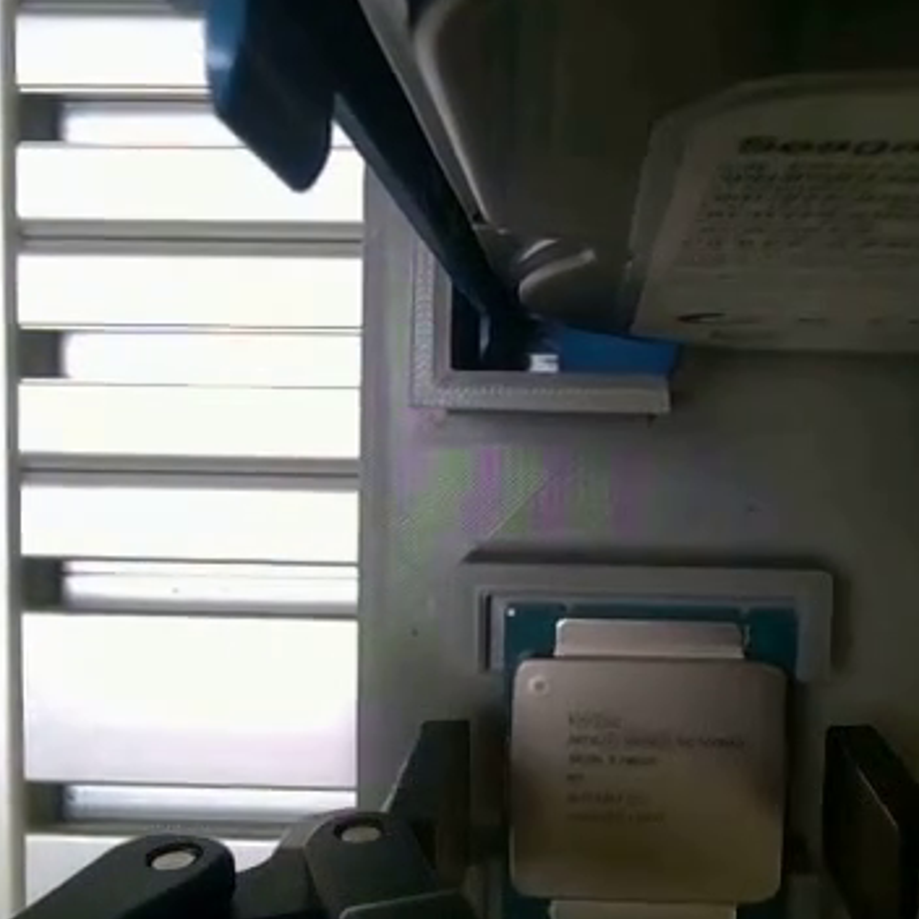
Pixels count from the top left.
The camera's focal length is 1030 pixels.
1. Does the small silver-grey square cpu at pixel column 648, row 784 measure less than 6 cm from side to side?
yes
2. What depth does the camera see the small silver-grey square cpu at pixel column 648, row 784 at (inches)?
The distance from the camera to the small silver-grey square cpu at pixel column 648, row 784 is 6.1 in.
